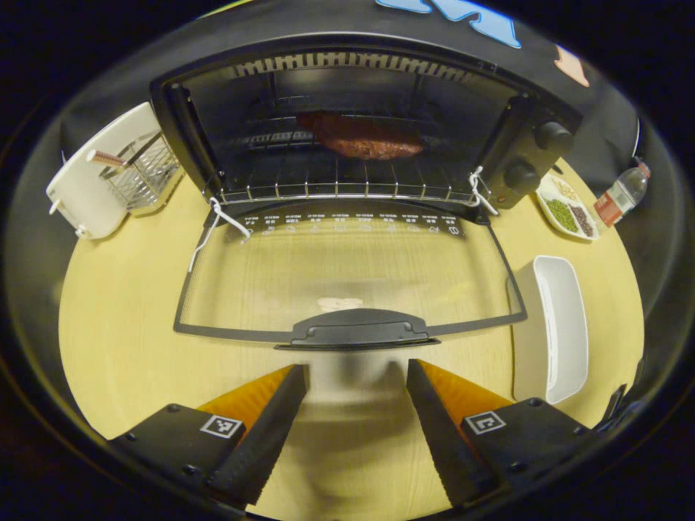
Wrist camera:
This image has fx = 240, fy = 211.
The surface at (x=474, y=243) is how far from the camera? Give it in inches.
7.9
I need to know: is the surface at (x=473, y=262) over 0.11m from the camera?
Yes.
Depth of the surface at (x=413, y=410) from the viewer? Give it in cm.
13.2
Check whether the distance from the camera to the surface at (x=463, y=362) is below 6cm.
No.
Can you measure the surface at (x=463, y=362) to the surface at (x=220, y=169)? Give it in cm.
27.6
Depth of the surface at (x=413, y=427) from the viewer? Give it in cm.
12.4
